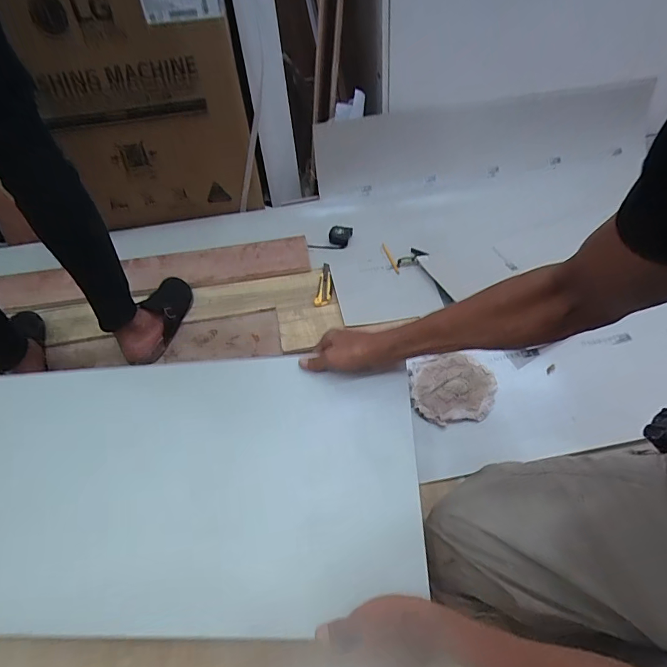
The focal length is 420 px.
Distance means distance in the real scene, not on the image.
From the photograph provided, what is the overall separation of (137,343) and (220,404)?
431 millimetres

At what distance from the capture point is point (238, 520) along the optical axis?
58.2cm

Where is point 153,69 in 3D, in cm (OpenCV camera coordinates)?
(-42.8, -63.0, 100.8)

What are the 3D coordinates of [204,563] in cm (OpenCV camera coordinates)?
(-17.1, 30.4, 55.9)

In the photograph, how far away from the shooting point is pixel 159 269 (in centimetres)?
121.8

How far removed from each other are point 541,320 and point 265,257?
0.861m

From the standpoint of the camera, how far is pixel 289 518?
0.583m

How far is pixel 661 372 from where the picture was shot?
0.873m

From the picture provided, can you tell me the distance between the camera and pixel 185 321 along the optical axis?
1.064 meters

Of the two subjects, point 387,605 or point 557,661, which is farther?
point 387,605

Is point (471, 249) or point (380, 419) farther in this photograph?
point (471, 249)

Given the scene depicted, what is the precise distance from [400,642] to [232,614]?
0.707ft

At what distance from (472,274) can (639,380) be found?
834mm

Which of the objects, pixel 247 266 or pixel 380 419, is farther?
pixel 247 266

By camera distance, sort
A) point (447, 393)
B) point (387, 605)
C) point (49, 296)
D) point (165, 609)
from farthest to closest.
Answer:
point (49, 296) > point (447, 393) > point (165, 609) > point (387, 605)

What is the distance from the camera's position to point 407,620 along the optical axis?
0.469 m

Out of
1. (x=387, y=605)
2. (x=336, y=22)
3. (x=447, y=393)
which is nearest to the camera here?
(x=387, y=605)

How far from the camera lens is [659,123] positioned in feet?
5.211

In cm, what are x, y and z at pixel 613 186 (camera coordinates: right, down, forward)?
(106.3, -55.8, 160.5)

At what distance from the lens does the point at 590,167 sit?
5.149 feet

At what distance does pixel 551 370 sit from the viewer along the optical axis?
91.5 centimetres

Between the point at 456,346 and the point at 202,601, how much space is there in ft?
1.513

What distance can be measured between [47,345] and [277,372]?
0.720 m
